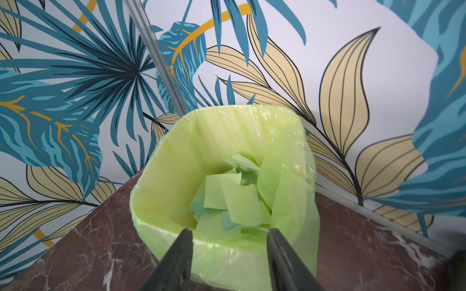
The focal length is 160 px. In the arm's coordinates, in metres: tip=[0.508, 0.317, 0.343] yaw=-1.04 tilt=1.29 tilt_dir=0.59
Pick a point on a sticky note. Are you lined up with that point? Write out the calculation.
Sticky note: at (241, 200)
Going straight down, the gripper lands at: (243, 266)
Gap right in the picture ~ -0.006 m
Gap up in the picture ~ 0.099 m
Picture right, in the arm's axes = (cos(yaw), sin(yaw)) = (cos(-1.04), sin(-1.04)) = (0.506, -0.862)
Picture up, in the arm's axes = (-sin(yaw), cos(yaw)) = (0.862, 0.506)
Move = gap right * picture right + gap up * picture up = -0.006 * (0.506, -0.862) + 0.099 * (0.862, 0.506) = (0.082, 0.055) m
Target = tip + move = (0.508, 0.317) + (0.082, 0.055) = (0.590, 0.372) m
Distance to move = sqrt(0.082**2 + 0.055**2) = 0.099 m
Lined up (within 0.02 m)? 0.099 >= 0.02, so no
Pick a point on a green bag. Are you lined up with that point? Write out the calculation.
Green bag: at (258, 131)
Going straight down, the gripper lands at: (243, 266)
Gap right in the picture ~ 0.035 m
Gap up in the picture ~ 0.193 m
Picture right, in the arm's axes = (cos(yaw), sin(yaw)) = (cos(-1.04), sin(-1.04)) = (0.506, -0.862)
Picture up, in the arm's axes = (-sin(yaw), cos(yaw)) = (0.862, 0.506)
Move = gap right * picture right + gap up * picture up = 0.035 * (0.506, -0.862) + 0.193 * (0.862, 0.506) = (0.184, 0.067) m
Target = tip + move = (0.508, 0.317) + (0.184, 0.067) = (0.692, 0.384) m
Distance to move = sqrt(0.184**2 + 0.067**2) = 0.196 m
Lined up (within 0.02 m)? 0.196 >= 0.02, so no
